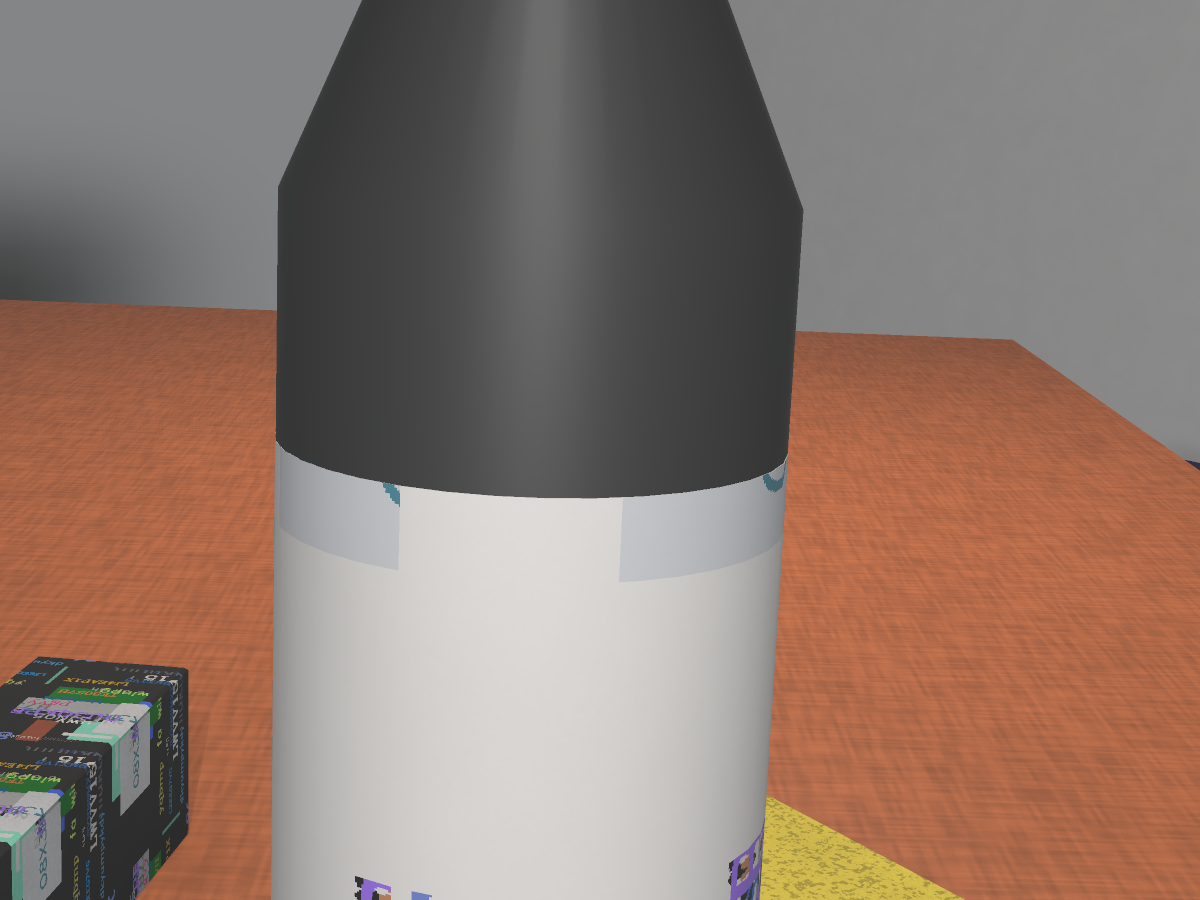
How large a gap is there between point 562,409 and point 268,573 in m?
0.521

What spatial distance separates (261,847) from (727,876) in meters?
0.251

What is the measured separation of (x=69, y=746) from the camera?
1.479 ft

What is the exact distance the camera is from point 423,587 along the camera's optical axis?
0.266 meters

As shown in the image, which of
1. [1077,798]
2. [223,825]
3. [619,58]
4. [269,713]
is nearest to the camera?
[619,58]

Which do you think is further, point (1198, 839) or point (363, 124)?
point (1198, 839)

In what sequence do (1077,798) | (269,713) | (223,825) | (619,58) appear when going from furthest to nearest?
(269,713), (1077,798), (223,825), (619,58)

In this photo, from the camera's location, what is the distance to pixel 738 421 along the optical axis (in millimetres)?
272

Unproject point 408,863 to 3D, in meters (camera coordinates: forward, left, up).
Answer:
(0.274, 0.026, -0.057)

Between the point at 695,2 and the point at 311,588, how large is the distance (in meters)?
0.096

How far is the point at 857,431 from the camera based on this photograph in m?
1.084

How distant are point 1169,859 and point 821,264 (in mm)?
4215

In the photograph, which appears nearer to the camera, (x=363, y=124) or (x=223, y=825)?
(x=363, y=124)

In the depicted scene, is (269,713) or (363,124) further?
(269,713)

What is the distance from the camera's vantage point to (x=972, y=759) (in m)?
0.598

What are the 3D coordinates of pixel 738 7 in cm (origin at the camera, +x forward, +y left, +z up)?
(479.5, -33.3, 106.4)

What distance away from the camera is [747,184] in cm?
26.8

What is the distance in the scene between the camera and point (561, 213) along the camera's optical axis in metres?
0.254

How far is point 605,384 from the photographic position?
10.20 inches

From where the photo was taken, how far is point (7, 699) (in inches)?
18.87

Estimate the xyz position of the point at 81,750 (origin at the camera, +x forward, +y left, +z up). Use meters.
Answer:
(0.449, 0.117, -0.068)

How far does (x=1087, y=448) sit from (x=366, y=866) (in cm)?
84.3

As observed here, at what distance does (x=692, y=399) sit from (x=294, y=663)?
70 millimetres
